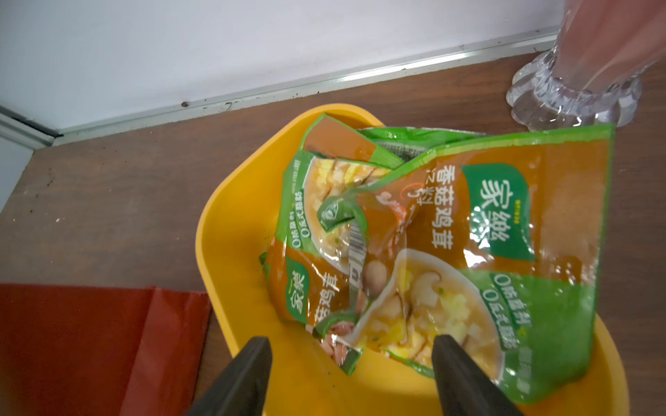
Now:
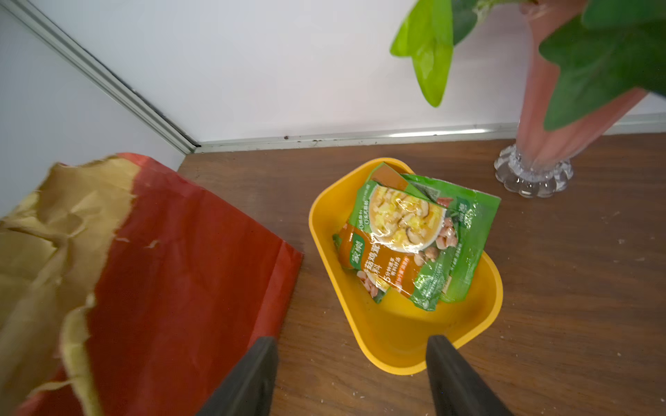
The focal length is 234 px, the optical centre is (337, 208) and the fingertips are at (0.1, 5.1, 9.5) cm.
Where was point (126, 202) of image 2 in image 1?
out of view
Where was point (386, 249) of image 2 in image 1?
[351, 283]
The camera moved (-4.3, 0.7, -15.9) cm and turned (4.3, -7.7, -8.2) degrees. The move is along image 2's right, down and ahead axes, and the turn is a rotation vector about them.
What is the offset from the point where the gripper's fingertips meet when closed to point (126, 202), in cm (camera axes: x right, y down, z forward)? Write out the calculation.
In image 1: out of view, so can't triangulate
Depth ≈ 16.7 cm
Right of the camera = (x − centre x) × depth ÷ focal length = (126 − 337) × 16.7 ÷ 234 = -15.1 cm
Down from the camera = (y − centre y) × depth ÷ focal length = (202 − 208) × 16.7 ÷ 234 = -0.4 cm
Offset = (right, down, depth) − fingertips = (-15.1, -0.4, 16.7) − (0.1, 5.1, 9.5) = (-15.2, -5.5, 7.2) cm
Would closing now pinch that exact spot? no
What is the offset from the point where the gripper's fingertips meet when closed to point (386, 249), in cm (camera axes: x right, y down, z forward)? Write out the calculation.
In image 1: (351, 283)
Lens distortion: small
With the camera's turn undone = (351, 283) rotated by (-4.3, 7.7, 8.2) degrees = (371, 308)
Disparity in y = 308 − 249 = 59 px
Pixels from centre = 308 − 208 = 100 px
Depth = (focal length × move down − pixels from centre × move ahead) ÷ disparity = (234 × 0.7 − 100 × (-15.9)) ÷ 59 = (163.8 − (-1590)) ÷ 59 = 1753.8 ÷ 59 = 29.7 cm
Right of the camera ≈ 6.2 cm
Down from the camera ≈ 4.9 cm
Offset = (right, down, depth) − fingertips = (6.2, 4.9, 29.7) − (0.1, 5.1, 9.5) = (6.1, -0.2, 20.2) cm
Would closing now pinch that exact spot? no
